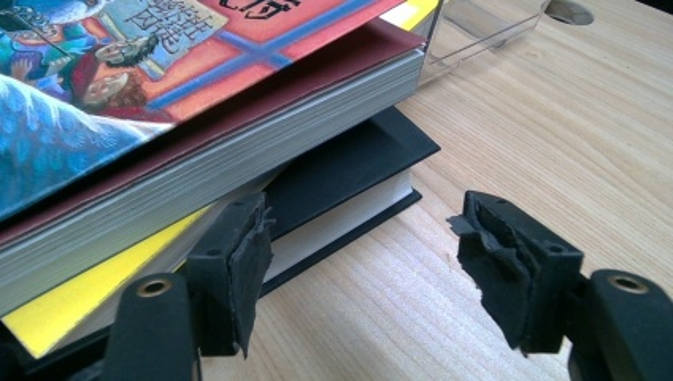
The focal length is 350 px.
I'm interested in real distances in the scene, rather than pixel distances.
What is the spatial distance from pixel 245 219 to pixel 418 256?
104mm

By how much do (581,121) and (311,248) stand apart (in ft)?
0.66

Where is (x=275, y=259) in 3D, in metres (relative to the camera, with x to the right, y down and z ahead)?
(-0.024, 0.028, 0.140)

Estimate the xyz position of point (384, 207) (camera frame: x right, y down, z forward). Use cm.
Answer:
(2.4, 0.8, 16.9)

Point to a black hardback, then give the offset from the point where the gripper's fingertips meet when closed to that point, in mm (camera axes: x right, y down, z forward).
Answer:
[349,186], offset (-3, -8, 22)

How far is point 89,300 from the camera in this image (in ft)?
0.28

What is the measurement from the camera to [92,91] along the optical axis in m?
0.09

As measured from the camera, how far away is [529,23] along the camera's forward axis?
0.982 feet

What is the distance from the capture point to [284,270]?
0.15 metres

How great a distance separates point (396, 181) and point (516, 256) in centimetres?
8.8

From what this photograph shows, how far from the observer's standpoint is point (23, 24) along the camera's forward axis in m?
0.12

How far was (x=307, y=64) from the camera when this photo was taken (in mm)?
111

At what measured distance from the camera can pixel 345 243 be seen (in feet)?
0.52

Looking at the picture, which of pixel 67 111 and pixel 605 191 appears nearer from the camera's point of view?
pixel 67 111

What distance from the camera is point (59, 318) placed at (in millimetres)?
84

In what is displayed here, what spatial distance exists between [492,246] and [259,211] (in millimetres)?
57

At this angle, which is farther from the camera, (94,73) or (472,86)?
(472,86)

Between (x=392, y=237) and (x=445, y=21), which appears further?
(x=445, y=21)
